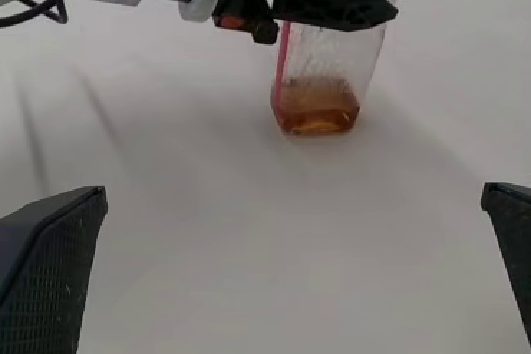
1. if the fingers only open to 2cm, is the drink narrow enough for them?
nope
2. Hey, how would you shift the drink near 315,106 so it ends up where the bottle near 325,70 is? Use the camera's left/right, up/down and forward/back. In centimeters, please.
right: 0.4 / up: 2.1 / back: 1.7
